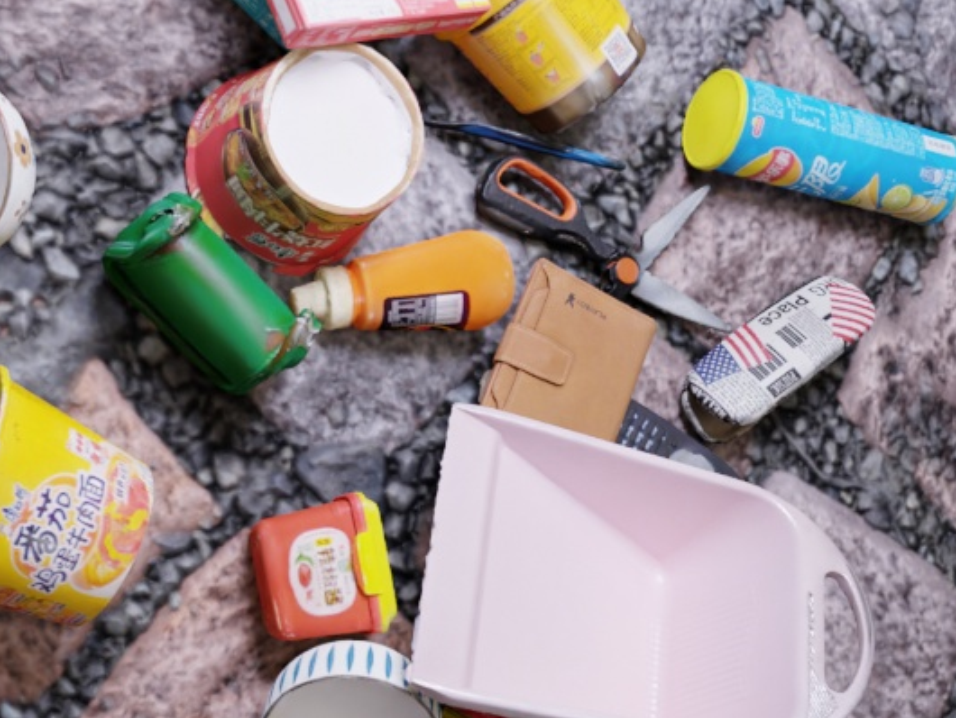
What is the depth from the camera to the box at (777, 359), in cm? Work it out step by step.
Opposite edges: (688, 425), (858, 287)
Real size parallel to the image plane ≈ 15.9 cm
Apparent size = √((858 − 688)² + (425 − 287)²) = 219 px
Focal length ≈ 1660 px
Depth = focal length × real size / apparent size = 1660 × 15.9 / 219 = 120.5 cm
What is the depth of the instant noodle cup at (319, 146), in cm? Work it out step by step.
Opposite edges: (185, 157), (423, 157)
Real size parallel to the image plane ≈ 15.1 cm
Apparent size = 423 − 185 = 238 px
Depth = focal length × real size / apparent size = 1660 × 15.1 / 238 = 105.3 cm
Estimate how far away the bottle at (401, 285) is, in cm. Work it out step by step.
Opposite edges: (291, 290), (515, 290)
Real size parallel to the image plane ≈ 14.9 cm
Apparent size = 515 − 291 = 224 px
Depth = focal length × real size / apparent size = 1660 × 14.9 / 224 = 110.4 cm
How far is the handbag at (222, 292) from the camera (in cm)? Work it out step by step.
Opposite edges: (132, 220), (283, 371)
Real size parallel to the image plane ≈ 13.1 cm
Apparent size = √((283 − 132)² + (371 − 220)²) = 214 px
Depth = focal length × real size / apparent size = 1660 × 13.1 / 214 = 101.6 cm
